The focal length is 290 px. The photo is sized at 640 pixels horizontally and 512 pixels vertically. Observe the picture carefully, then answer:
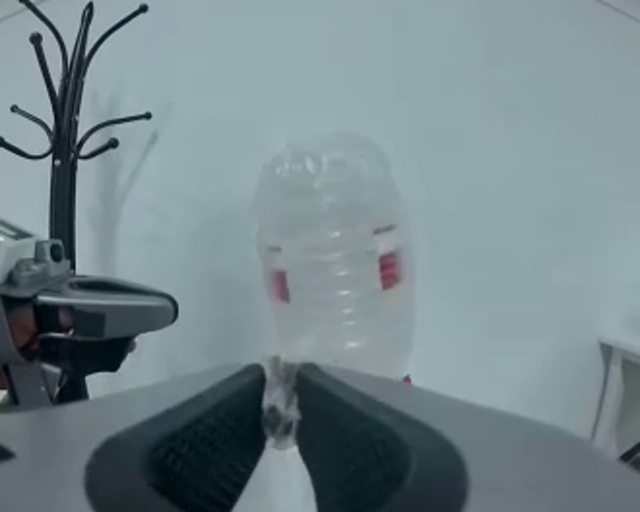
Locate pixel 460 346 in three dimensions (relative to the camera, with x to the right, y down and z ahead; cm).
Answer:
(39.2, 25.3, 78.8)

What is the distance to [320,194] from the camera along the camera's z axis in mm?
445

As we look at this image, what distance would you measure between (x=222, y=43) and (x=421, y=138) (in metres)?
0.62

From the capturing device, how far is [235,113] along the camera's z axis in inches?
27.04

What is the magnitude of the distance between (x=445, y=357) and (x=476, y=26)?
1.02 meters

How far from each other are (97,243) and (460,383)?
3.584 ft

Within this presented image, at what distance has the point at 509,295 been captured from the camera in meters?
0.80

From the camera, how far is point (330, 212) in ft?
1.47

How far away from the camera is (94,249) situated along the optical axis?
673 mm

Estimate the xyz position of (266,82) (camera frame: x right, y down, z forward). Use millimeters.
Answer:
(-134, -463, 689)

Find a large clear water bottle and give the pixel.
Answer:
(330, 249)

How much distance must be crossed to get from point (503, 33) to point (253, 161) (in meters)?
0.95

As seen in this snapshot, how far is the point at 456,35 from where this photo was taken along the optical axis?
0.74 meters

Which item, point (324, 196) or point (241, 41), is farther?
point (241, 41)

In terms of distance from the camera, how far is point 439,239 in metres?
0.76

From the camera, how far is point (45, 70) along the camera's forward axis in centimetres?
30.4

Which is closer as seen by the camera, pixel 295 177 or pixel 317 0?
pixel 295 177

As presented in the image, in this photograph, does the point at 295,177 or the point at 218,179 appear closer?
the point at 295,177
